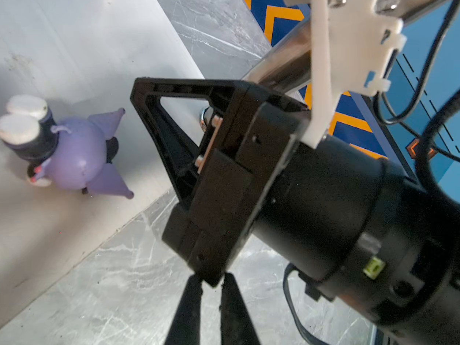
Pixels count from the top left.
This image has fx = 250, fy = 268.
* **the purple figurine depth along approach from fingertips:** 1.6 inches
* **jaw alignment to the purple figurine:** 2.6 inches to the left, 1.3 inches up
